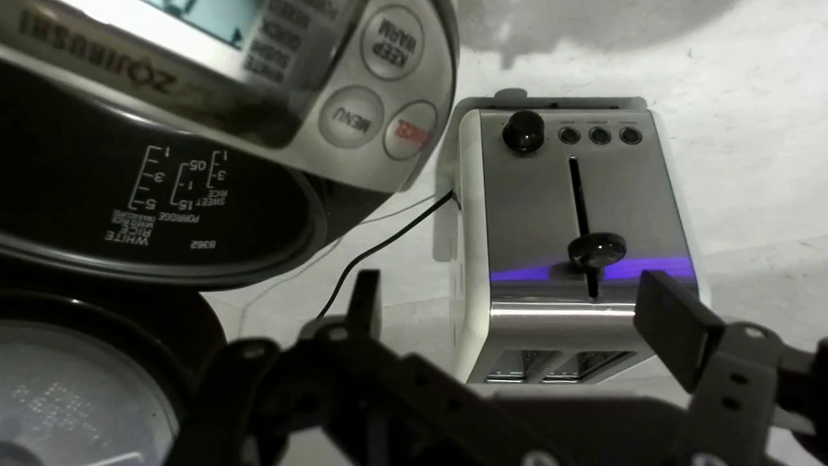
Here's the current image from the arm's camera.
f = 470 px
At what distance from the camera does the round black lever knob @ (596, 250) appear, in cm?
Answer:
27.5
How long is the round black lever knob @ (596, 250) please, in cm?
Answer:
3.1
